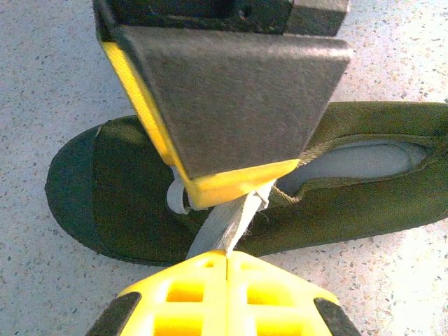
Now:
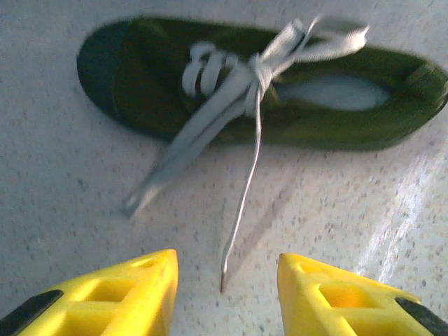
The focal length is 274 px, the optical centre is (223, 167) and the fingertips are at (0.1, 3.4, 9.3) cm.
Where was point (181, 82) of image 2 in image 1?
[167, 203]
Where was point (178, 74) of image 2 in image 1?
[164, 190]
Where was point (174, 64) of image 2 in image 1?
[155, 179]
